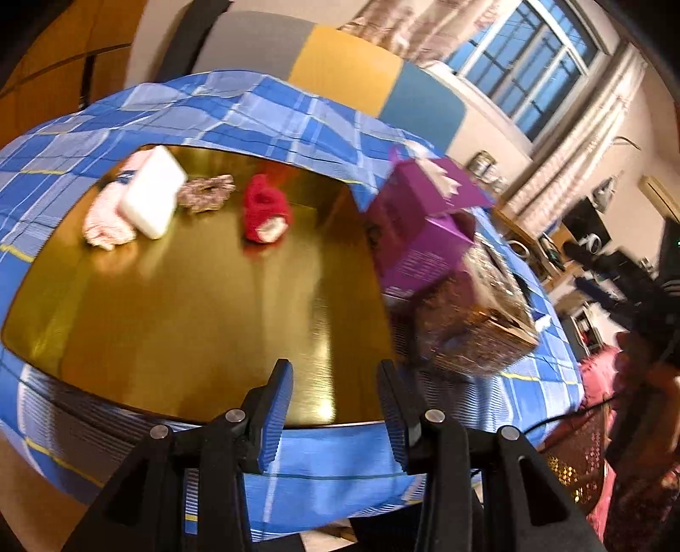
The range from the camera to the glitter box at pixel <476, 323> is 18.5 centimetres.
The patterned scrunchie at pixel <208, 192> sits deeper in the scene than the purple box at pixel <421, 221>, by 6.2 centimetres.
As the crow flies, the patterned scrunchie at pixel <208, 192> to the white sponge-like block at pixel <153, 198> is 6.6 centimetres.
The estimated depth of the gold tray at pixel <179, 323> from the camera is 17.5 centimetres.
